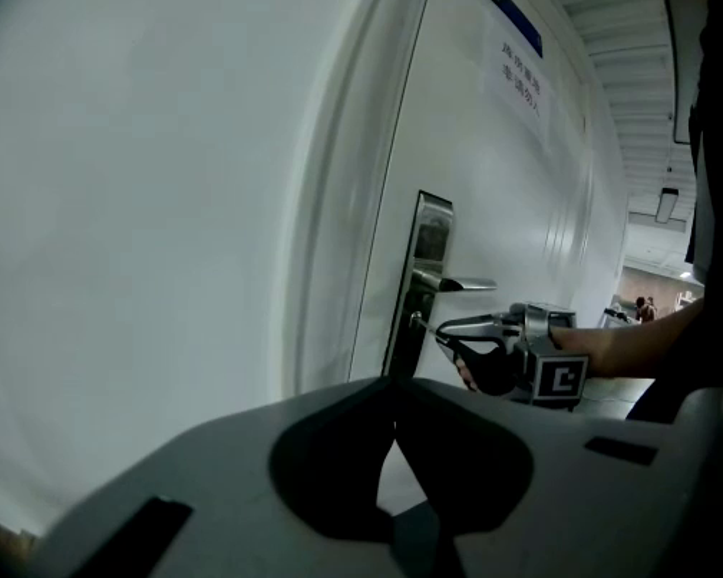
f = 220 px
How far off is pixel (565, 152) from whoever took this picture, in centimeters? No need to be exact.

Its depth is about 44cm.

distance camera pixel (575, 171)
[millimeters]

Approximately 504mm.

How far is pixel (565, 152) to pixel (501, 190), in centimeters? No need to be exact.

Roughly 46cm in a straight line.

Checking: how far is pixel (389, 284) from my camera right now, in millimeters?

Around 318mm.

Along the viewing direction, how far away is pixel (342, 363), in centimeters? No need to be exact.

The camera is 32cm from pixel (342, 363).

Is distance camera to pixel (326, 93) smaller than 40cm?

Yes.

